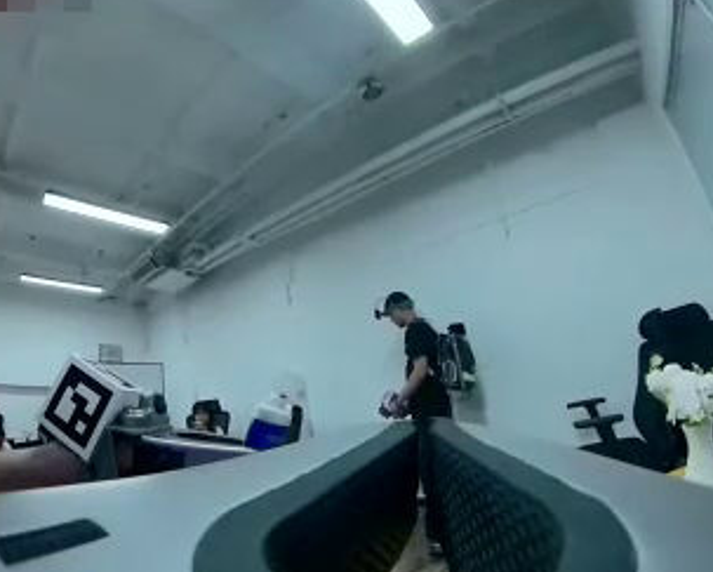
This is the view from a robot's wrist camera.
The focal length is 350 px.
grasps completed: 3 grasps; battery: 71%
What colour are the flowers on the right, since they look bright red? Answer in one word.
White
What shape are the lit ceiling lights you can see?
They are long, narrow rectangles.
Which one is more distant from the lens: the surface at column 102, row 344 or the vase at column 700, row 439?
That would be the surface at column 102, row 344.
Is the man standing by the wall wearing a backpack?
Yes, he is.
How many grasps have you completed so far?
I have completed 3 grasps.
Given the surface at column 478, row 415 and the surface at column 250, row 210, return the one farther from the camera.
I'd go with the surface at column 250, row 210.
